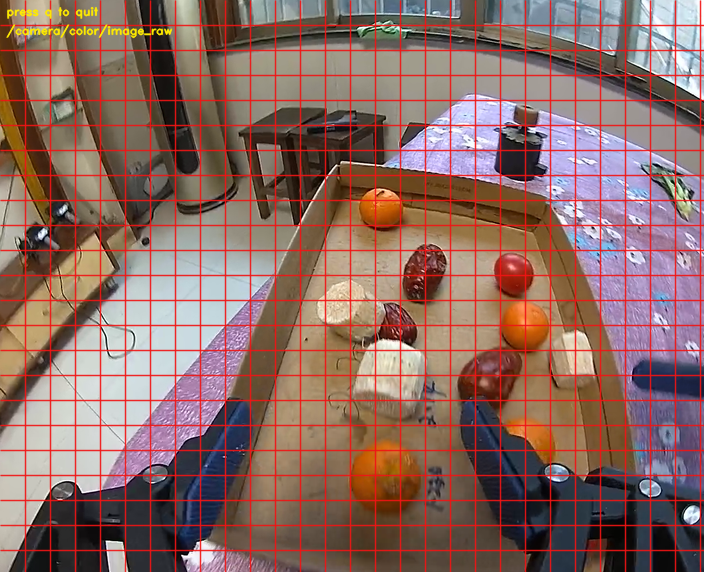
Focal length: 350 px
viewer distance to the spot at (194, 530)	6.0 cm
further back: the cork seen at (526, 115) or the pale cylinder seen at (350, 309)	The cork
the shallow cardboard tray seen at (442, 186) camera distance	30.7 cm
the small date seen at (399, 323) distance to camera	20.1 cm
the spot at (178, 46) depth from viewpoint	123.5 cm
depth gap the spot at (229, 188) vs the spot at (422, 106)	57.5 cm
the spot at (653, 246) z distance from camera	29.7 cm
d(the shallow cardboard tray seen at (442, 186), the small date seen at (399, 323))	16.4 cm
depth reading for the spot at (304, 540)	13.2 cm
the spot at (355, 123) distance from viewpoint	130.8 cm
